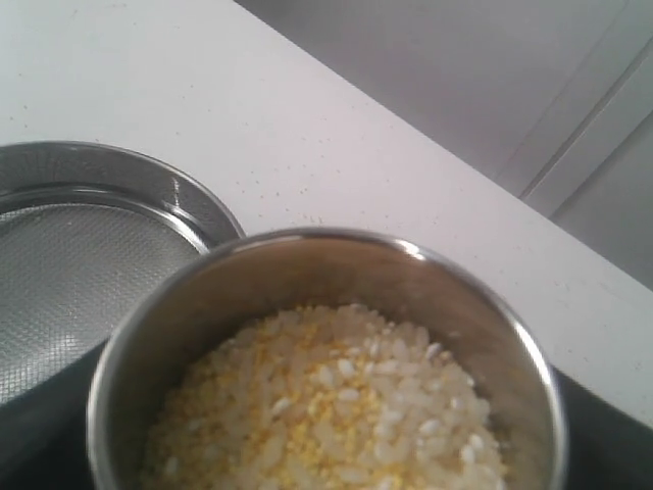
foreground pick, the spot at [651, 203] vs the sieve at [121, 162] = the sieve at [121, 162]
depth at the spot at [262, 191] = 39.6 cm
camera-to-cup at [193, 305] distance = 9.0 cm
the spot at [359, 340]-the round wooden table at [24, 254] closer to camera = no round wooden table visible
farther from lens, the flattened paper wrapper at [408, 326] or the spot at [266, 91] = not in view
